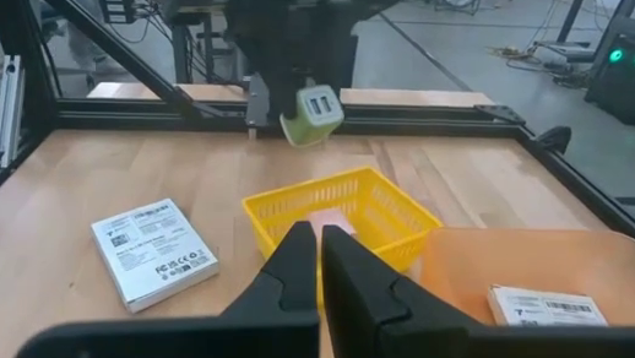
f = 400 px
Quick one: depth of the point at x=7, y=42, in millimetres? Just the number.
487
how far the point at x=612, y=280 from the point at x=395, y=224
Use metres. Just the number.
0.191
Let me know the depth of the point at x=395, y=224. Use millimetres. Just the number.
408
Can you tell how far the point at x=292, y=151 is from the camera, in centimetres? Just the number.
56.7
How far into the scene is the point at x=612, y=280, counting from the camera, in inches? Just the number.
14.4
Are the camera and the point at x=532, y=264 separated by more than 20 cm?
yes
